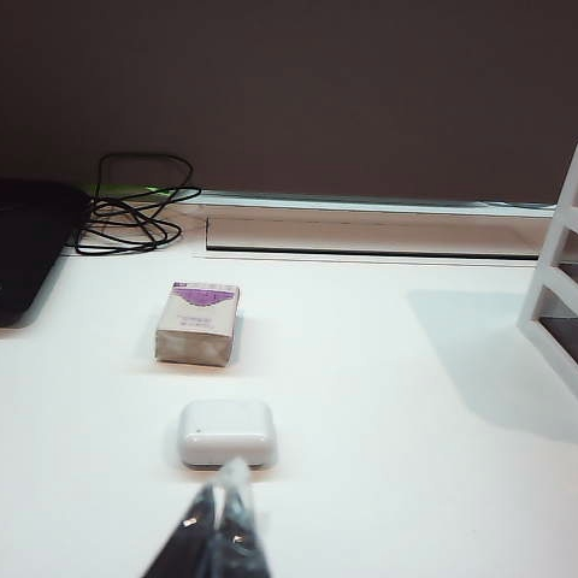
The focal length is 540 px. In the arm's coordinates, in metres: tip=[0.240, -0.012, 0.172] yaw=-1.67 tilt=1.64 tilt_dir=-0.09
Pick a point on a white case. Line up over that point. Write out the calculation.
White case: pixel (225, 431)
Where the gripper would land: below the picture
Gap right in the picture ≈ -0.013 m
Gap up in the picture ≈ 0.181 m
Picture right, in the arm's axes = (cos(yaw), sin(yaw)) = (cos(-1.67), sin(-1.67)) = (-0.099, -0.995)
Picture up, in the arm's axes = (-sin(yaw), cos(yaw)) = (0.995, -0.099)
Move = gap right * picture right + gap up * picture up = -0.013 * (-0.099, -0.995) + 0.181 * (0.995, -0.099) = (0.181, -0.005) m
Target = tip + move = (0.240, -0.012) + (0.181, -0.005) = (0.421, -0.017) m
Distance to move = sqrt(0.181^2 + (-0.005)^2) = 0.181 m
Lined up before moving (within 0.02 m)? 0.181 >= 0.02, so no
